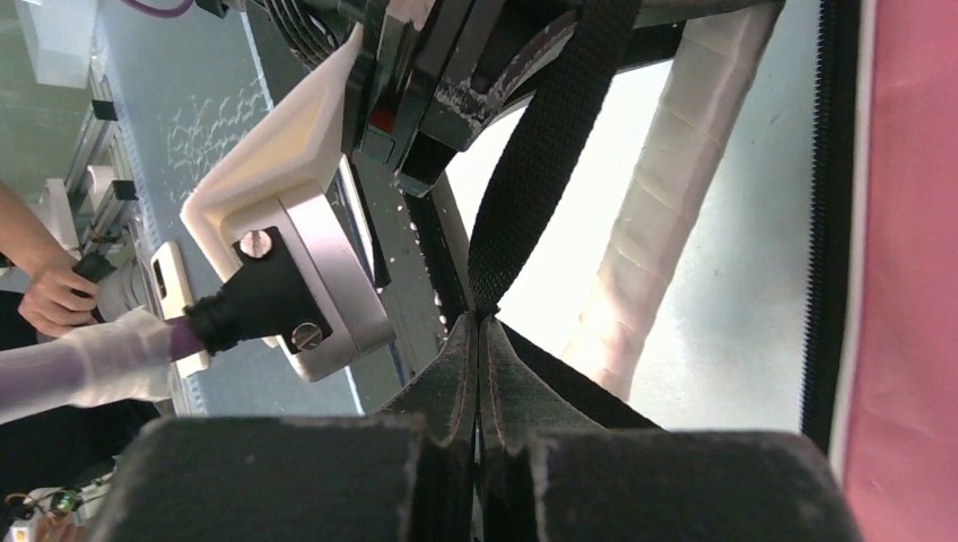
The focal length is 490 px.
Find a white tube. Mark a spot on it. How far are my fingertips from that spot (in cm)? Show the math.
Where the fingertips would meet: at (477, 326), depth ≈ 14.9 cm
White tube: at (97, 367), depth ≈ 7.3 cm
Ahead = object depth − fingertip depth = 7.3 − 14.9 = -7.6 cm
Right of the fingertips ≈ -5.7 cm
Down from the fingertips ≈ -0.2 cm
Distance = √(ahead² + right² + down²) = √((-7.6)² + (-5.7)² + (-0.2)²) = 9.5 cm
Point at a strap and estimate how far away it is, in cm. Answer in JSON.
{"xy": [547, 141], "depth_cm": 12.0}
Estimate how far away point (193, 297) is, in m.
0.60
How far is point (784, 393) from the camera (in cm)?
20.8
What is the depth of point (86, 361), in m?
0.07
